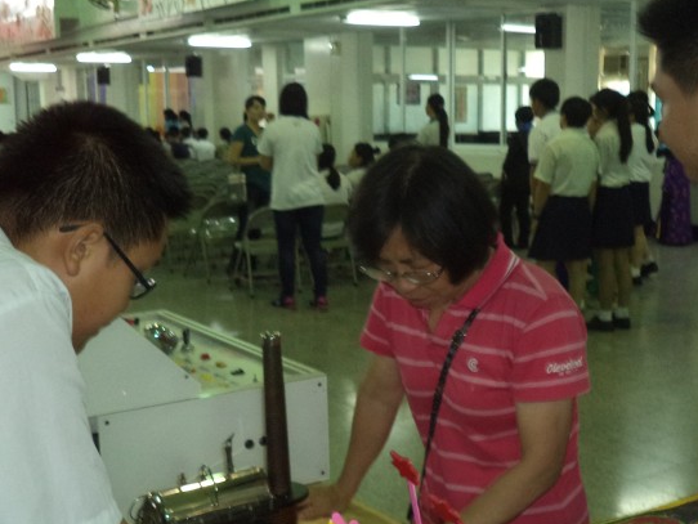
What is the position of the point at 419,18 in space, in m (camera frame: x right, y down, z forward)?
(0.76, -2.63, 10.51)

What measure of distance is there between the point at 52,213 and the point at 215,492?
54cm

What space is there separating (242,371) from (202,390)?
183 millimetres

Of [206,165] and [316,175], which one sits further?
[206,165]

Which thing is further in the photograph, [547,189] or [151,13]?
[151,13]

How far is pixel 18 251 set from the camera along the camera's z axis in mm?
1000

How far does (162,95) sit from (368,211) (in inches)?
663

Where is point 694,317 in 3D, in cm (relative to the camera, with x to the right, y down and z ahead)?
(235, 38, 645)

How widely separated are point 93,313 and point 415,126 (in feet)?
38.8

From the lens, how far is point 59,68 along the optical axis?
65.5 ft

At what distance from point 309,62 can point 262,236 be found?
475 cm

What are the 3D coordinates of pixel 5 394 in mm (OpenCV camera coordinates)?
(-310, 120, 877)

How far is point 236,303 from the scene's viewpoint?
730cm

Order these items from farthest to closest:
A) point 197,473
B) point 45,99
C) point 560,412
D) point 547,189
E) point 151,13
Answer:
point 45,99
point 151,13
point 547,189
point 197,473
point 560,412

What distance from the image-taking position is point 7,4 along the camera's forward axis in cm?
1686

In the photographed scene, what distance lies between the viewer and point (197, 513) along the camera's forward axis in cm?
134

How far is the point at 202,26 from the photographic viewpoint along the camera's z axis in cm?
1139

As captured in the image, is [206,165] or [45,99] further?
[45,99]

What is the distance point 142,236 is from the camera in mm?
1097

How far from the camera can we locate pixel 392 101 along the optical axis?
12.7 metres

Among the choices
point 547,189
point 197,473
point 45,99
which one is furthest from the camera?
point 45,99

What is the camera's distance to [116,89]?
60.2 feet

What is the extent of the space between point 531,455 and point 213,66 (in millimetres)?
13966
